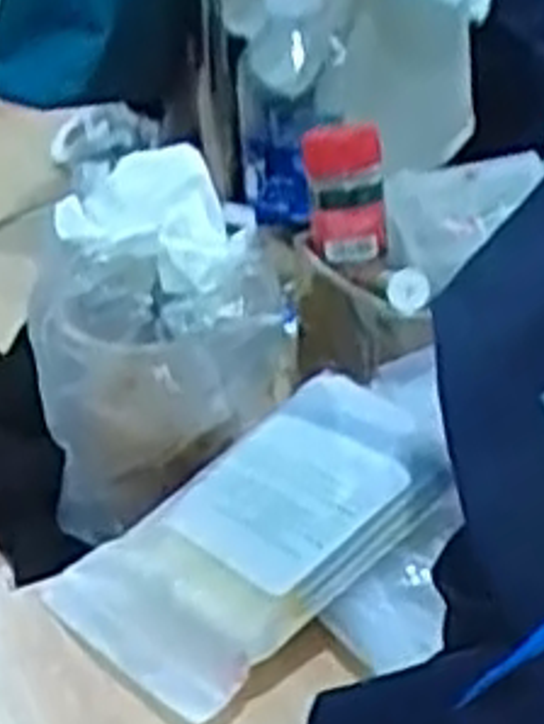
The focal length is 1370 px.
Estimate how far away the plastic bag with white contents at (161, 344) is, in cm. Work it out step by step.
Endpoints: (133, 153), (133, 525)
Actual size ≈ 16.9 cm
Size in the image = 525 - 153 = 372 px
Distance from the camera = focal length × actual size / size in the image = 1370 × 16.9 / 372 = 62.2 cm
